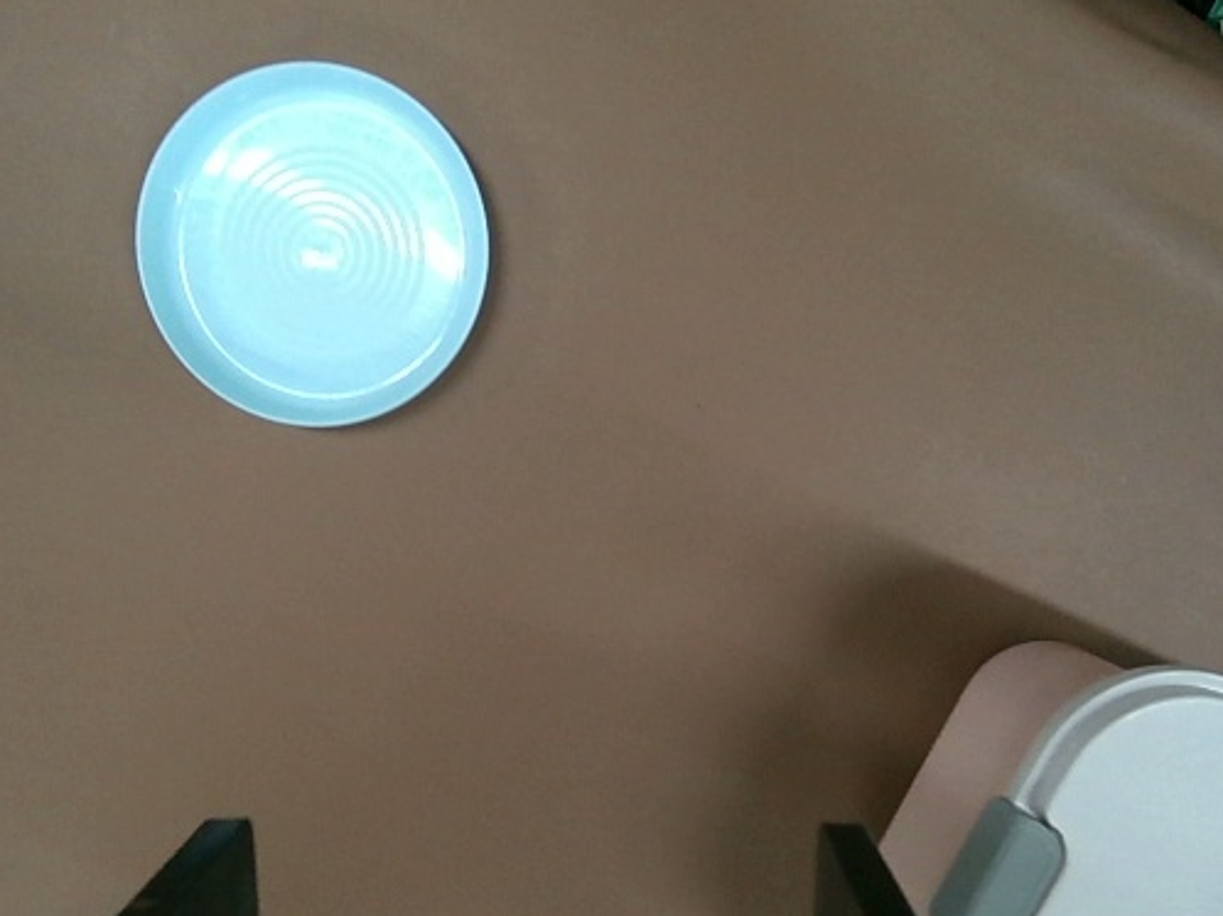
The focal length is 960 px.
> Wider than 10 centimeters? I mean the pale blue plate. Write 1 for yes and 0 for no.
1
